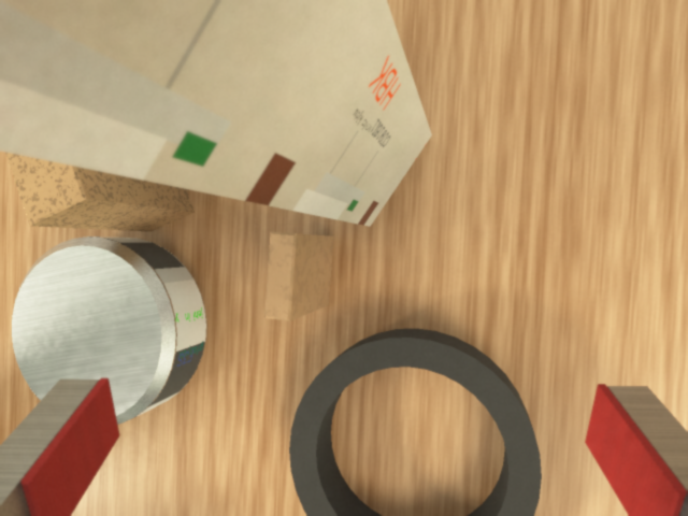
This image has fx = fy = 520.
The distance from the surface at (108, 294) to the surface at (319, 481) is 12.0 centimetres.
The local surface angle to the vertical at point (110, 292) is 90°.
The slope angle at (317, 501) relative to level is 0°.
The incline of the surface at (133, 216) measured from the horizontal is 90°.
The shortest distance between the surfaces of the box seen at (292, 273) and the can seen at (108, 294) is 5.0 centimetres.
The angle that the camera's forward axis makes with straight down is 14°.
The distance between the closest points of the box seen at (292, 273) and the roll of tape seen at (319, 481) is 2.1 centimetres.
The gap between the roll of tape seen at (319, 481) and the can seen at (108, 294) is 5.6 centimetres.
